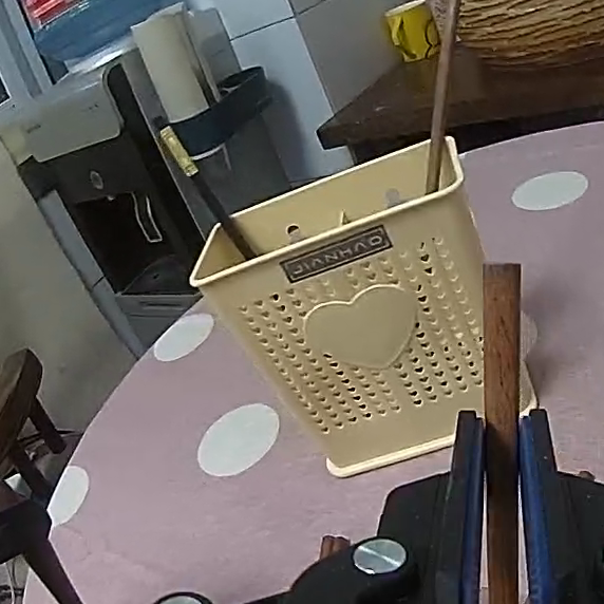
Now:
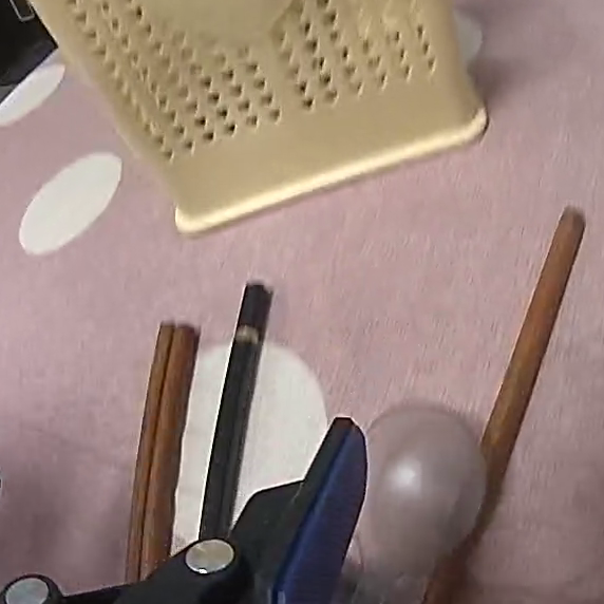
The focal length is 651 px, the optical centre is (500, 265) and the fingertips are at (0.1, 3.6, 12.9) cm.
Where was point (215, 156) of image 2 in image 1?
[357, 431]
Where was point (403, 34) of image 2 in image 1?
[476, 361]
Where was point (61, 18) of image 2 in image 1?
[254, 346]
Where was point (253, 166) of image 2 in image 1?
[382, 437]
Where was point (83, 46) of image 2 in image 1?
[273, 365]
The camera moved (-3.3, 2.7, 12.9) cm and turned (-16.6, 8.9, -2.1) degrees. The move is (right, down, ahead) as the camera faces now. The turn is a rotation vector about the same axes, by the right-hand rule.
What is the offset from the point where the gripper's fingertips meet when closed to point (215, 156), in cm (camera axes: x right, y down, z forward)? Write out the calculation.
Match in image 1: (357, 431)
Lens distortion: too large to triangulate
Depth by eye ≈ 22.2 cm
Right of the camera ≈ -10.5 cm
Down from the camera ≈ -4.0 cm
Offset = (right, down, depth) − fingertips = (-10.5, -4.0, 22.2) − (0.1, 3.6, 12.9) = (-10.6, -7.6, 9.3) cm
Between the fingers? no
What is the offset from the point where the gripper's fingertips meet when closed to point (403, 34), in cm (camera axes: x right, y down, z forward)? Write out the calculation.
Match in image 1: (476, 361)
Lens distortion: too large to triangulate
Depth by eye ≈ 20.7 cm
Right of the camera ≈ -3.2 cm
Down from the camera ≈ -7.8 cm
Offset = (right, down, depth) − fingertips = (-3.2, -7.8, 20.7) − (0.1, 3.6, 12.9) = (-3.3, -11.4, 7.8) cm
Between the fingers? no
